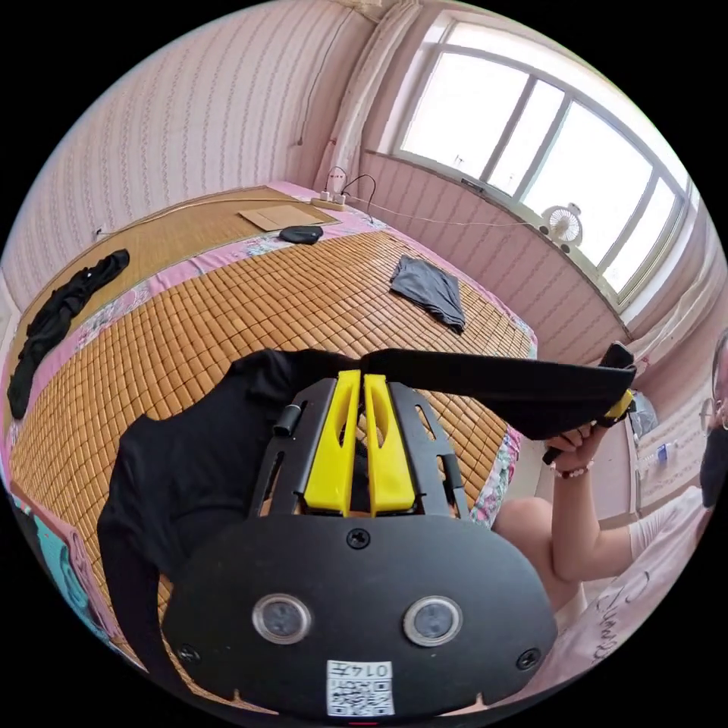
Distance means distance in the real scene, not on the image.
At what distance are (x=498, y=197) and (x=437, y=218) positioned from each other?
44.2 centimetres

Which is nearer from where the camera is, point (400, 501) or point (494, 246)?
point (400, 501)

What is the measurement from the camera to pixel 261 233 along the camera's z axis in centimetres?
59.6

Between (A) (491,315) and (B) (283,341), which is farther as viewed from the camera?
(A) (491,315)

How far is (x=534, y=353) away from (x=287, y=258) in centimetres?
88.3

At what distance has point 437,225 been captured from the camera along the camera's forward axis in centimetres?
116.6

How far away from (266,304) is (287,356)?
0.157m

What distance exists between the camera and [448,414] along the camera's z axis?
15.29 inches

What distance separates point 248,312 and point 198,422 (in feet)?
0.802

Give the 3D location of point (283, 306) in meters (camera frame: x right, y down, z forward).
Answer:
(-0.179, -0.140, 0.431)

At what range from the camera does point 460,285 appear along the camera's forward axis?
72.8cm

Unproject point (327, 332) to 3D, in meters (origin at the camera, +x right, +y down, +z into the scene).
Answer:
(-0.077, -0.079, 0.424)

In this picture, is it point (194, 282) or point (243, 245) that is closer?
point (194, 282)

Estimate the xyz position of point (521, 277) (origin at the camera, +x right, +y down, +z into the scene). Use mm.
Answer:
(934, -567, 1015)

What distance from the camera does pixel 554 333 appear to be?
1.032 m

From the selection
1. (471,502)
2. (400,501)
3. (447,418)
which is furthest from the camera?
(447,418)

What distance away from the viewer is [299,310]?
1.440 feet

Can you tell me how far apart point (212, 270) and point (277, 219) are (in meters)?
0.410

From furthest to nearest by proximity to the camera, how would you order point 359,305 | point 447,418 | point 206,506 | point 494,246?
point 494,246 → point 359,305 → point 447,418 → point 206,506

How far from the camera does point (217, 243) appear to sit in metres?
0.520

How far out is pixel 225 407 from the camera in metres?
0.287

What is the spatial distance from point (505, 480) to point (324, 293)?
0.576m

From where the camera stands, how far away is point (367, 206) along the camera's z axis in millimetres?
1361
